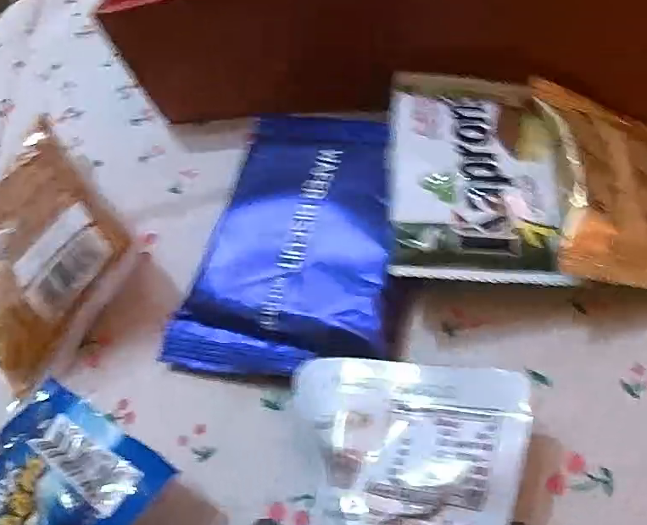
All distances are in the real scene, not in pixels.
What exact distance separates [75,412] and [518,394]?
0.126m

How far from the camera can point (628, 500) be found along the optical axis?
145 millimetres

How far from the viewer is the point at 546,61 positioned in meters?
0.202

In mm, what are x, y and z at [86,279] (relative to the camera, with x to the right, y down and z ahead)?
(-80, 3, 205)

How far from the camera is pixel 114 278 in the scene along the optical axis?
0.675ft

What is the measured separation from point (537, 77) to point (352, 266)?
9.5 cm

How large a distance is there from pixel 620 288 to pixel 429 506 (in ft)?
0.313

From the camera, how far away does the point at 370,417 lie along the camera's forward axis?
0.147 meters

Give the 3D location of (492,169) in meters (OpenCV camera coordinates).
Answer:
(0.050, -0.029, 0.188)

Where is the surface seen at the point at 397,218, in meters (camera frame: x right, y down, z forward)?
(0.021, -0.013, 0.182)

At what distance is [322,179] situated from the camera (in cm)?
21.6

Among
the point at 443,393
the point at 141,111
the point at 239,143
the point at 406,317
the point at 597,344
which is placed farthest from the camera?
the point at 141,111

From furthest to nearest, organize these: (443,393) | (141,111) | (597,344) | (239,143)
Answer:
1. (141,111)
2. (239,143)
3. (597,344)
4. (443,393)

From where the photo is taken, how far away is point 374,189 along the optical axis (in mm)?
208

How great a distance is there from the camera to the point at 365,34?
0.213m

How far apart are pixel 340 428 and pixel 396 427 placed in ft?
0.045

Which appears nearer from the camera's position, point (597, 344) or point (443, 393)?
point (443, 393)

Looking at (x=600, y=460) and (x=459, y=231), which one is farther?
(x=459, y=231)

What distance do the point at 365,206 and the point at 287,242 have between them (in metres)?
0.028

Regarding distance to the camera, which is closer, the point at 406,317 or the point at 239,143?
the point at 406,317

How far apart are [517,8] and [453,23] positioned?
0.023 metres

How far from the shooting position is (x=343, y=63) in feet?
0.747

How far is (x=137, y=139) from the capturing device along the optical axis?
0.920ft
